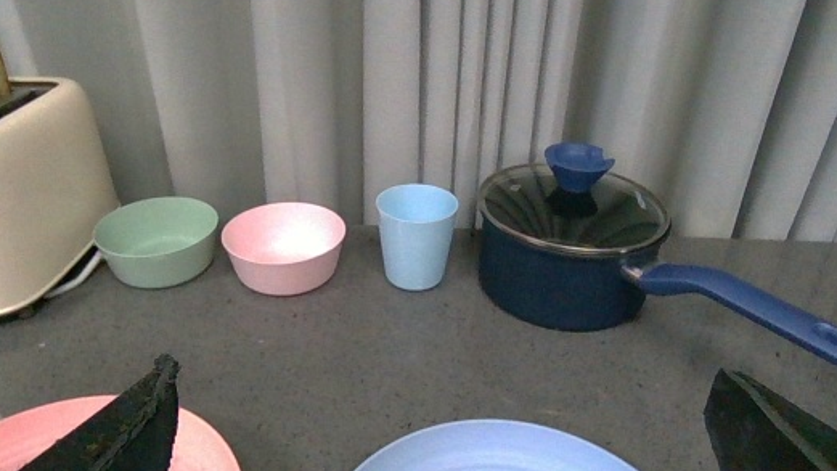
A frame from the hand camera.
1. What's the straight-line gap from fingertip to the long handle at (804, 328)?
Something like 41.1 cm.
